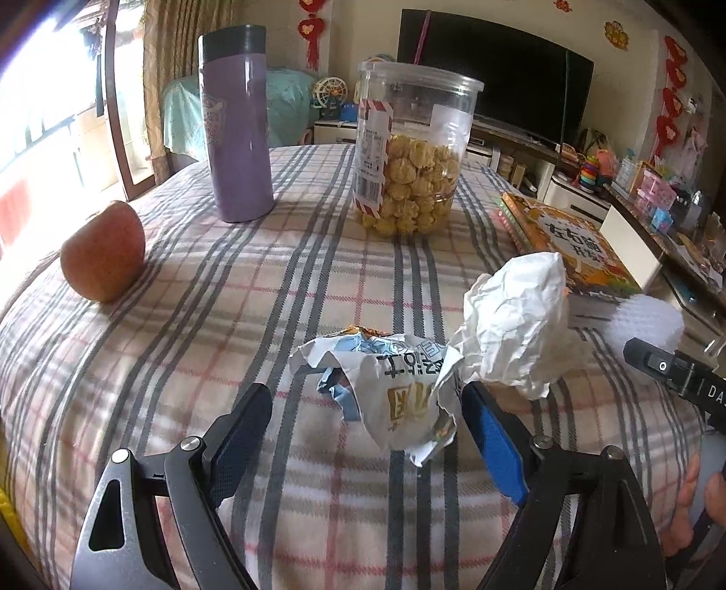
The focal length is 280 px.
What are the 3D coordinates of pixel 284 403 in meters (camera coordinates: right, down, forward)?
(-0.041, 0.045, 0.130)

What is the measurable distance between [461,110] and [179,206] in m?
0.33

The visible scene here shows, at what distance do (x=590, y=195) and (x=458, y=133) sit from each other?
1.66 meters

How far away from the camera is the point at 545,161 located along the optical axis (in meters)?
1.27

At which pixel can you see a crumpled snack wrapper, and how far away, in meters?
(399, 395), 0.096 meters

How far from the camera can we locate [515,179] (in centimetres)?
140.4

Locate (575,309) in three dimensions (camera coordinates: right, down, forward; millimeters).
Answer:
(162, -2, 175)

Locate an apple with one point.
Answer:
[105,254]

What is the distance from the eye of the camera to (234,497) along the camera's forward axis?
0.09 metres

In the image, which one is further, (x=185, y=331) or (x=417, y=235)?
(x=417, y=235)

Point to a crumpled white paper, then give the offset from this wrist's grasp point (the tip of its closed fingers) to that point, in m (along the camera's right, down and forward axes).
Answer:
[517, 318], offset (0.072, -0.032, -0.009)

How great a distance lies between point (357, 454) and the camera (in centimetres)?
11.6

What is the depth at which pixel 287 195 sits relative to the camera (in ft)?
0.95

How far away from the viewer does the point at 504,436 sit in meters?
0.07

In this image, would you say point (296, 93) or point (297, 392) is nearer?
point (297, 392)

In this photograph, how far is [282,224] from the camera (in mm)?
246

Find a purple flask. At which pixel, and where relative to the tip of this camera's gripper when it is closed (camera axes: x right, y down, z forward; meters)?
(236,127), offset (-0.114, -0.196, 0.056)

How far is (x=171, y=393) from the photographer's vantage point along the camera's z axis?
12.2 cm

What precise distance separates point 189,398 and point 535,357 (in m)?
0.18

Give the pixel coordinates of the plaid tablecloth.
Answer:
(227, 318)

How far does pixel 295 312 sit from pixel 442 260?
0.12 meters
